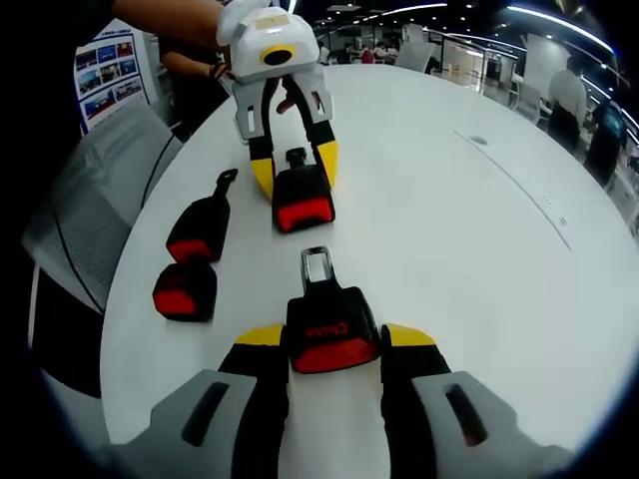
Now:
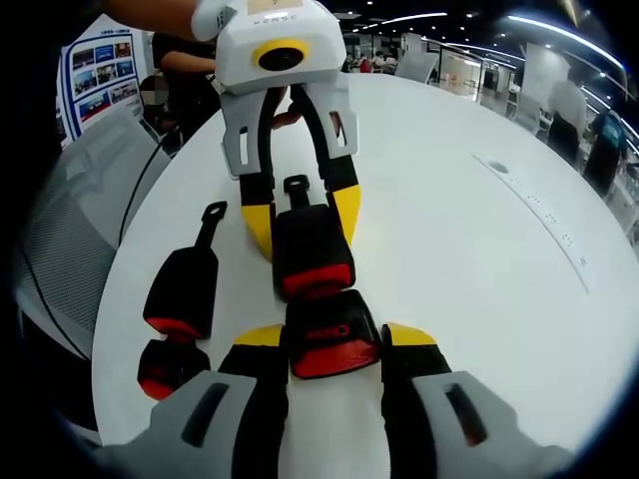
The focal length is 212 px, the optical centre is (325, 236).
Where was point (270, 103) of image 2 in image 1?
[268, 88]
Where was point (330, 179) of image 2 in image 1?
[315, 139]
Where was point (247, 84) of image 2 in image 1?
[254, 75]
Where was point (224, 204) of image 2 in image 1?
[235, 170]
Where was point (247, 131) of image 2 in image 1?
[253, 108]
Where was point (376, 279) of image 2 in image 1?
[356, 215]
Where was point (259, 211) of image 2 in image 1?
[263, 164]
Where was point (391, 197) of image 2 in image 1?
[374, 160]
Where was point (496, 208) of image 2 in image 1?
[473, 171]
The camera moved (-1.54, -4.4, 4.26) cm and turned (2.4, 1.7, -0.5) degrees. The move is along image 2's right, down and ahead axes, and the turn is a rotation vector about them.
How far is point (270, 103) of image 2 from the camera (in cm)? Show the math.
Match in image 1: (268, 88)
Lens distortion: too large to triangulate
Estimated depth ≈ 12.4 cm
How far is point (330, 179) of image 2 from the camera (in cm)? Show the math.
Match in image 1: (315, 139)
Lens distortion: too large to triangulate
Estimated depth ≈ 15.0 cm
